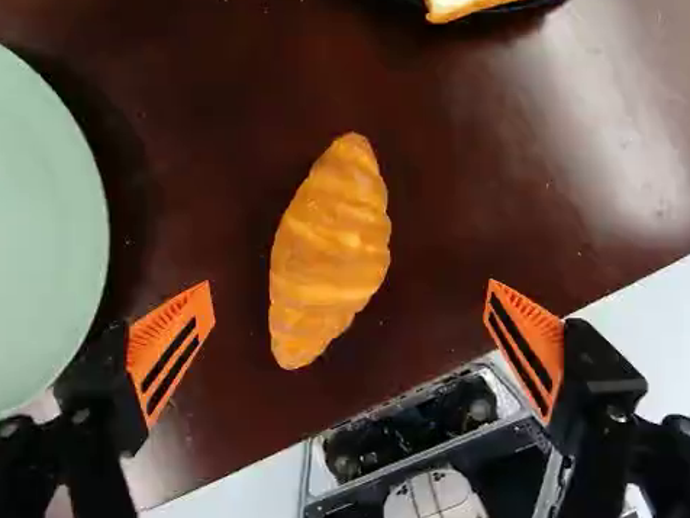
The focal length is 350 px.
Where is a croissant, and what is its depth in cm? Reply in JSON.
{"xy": [329, 256], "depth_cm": 18.1}
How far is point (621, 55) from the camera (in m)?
0.227
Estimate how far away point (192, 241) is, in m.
0.224
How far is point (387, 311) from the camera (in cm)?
23.1
